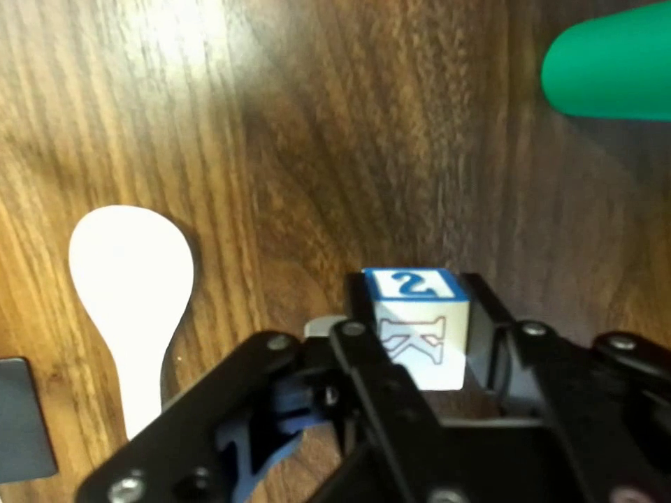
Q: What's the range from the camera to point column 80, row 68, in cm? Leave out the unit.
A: 15.1
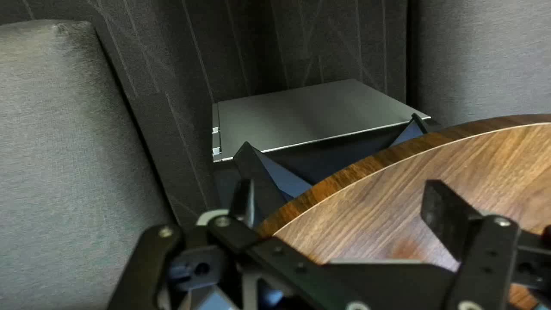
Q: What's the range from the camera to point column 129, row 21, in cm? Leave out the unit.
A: 108.1
